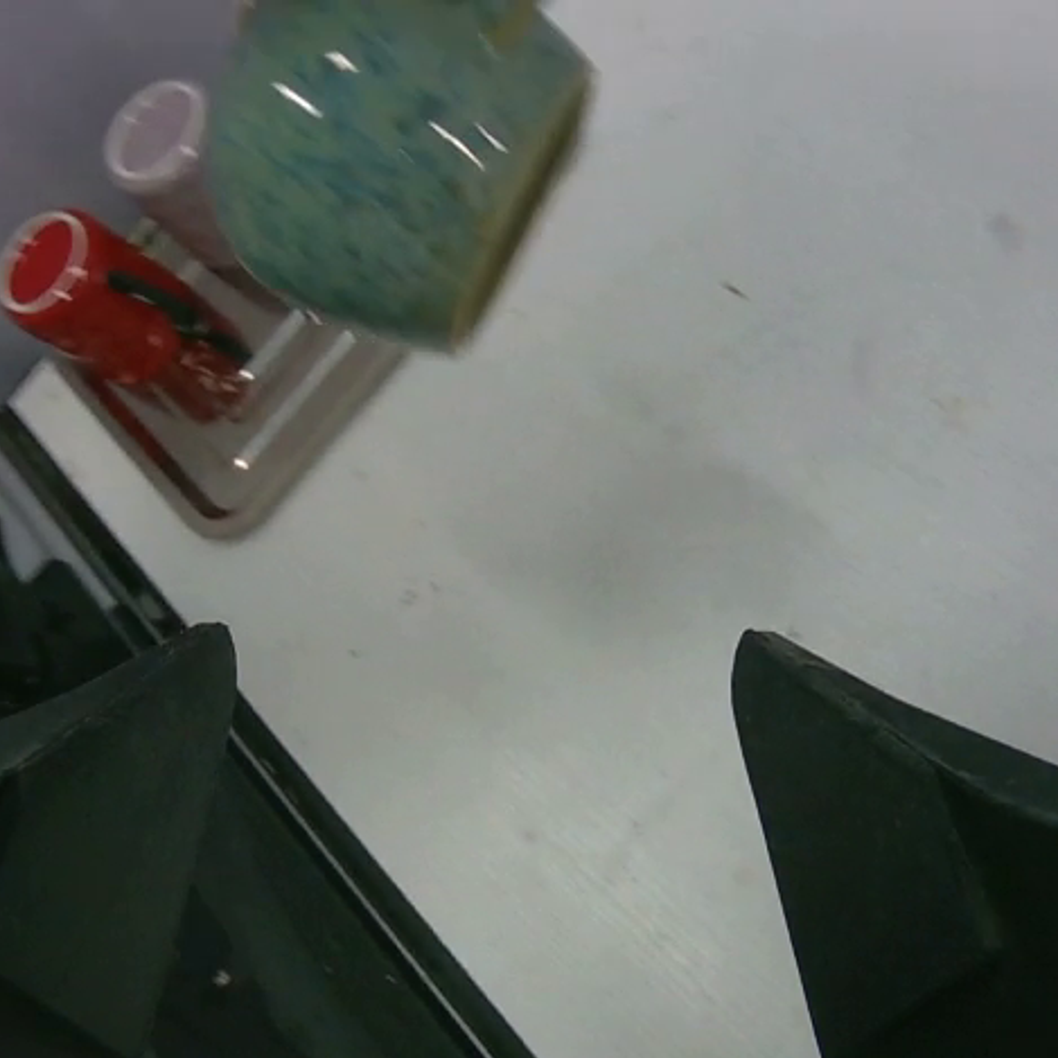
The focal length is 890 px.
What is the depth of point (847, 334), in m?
0.437
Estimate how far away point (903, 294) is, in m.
0.432
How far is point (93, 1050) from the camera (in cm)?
9.7
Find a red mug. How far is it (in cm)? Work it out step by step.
Position in the image: (71, 280)
Endpoints: (9, 241), (242, 396)
Size in the image = √((242 − 9)² + (396 − 241)²) = 280 px
Physical size ≈ 17.6 cm
Depth = focal length × physical size / size in the image = 890 × 17.6 / 280 = 55.9 cm
